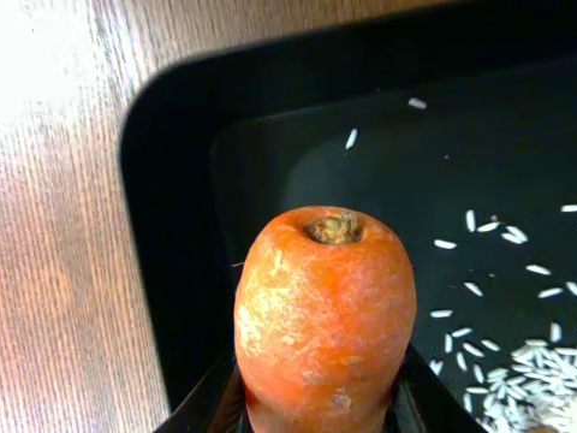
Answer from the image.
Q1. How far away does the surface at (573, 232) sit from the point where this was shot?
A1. about 12.3 centimeters

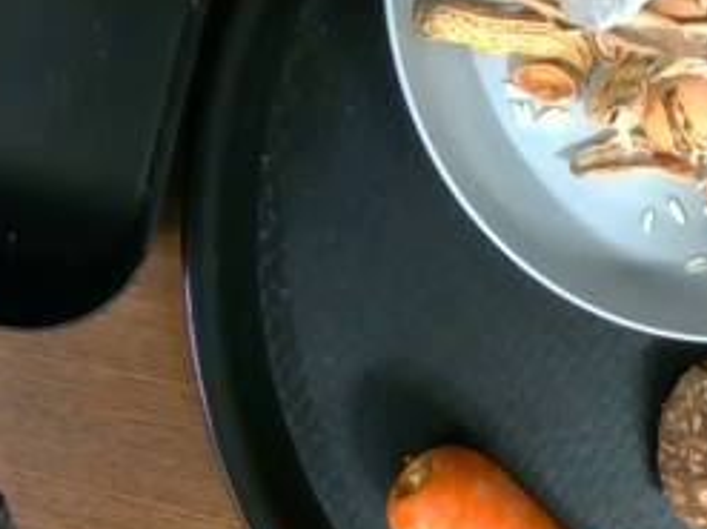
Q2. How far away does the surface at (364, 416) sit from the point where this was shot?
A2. about 25.3 centimeters

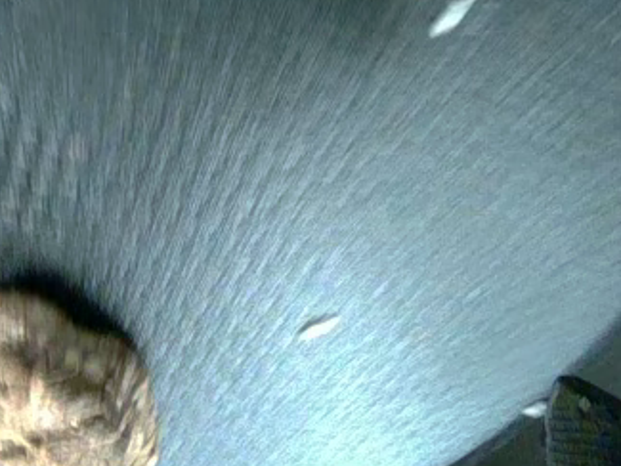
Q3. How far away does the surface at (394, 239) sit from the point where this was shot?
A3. about 13.9 centimeters

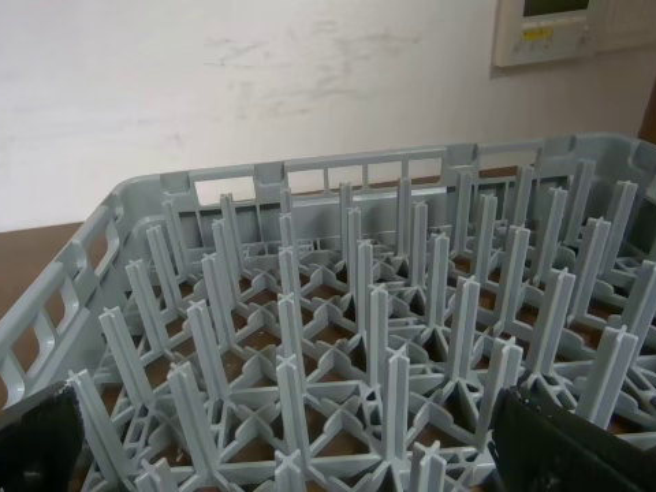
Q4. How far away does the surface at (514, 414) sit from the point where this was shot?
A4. about 9.1 centimeters

